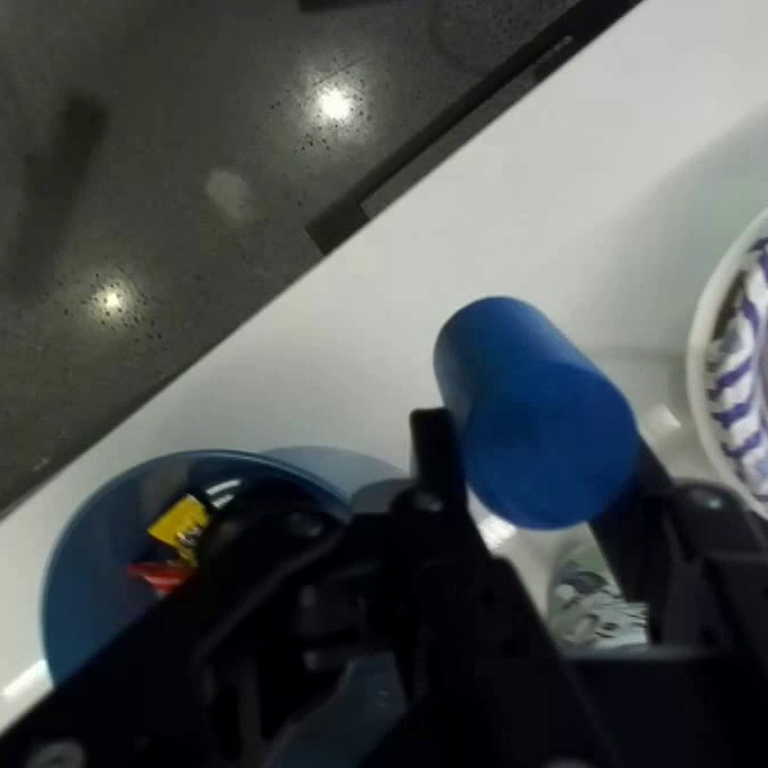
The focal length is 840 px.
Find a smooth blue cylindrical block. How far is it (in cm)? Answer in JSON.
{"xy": [540, 411], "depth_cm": 14.5}
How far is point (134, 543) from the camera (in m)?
0.405
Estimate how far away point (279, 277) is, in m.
1.299
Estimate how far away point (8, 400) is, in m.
1.427
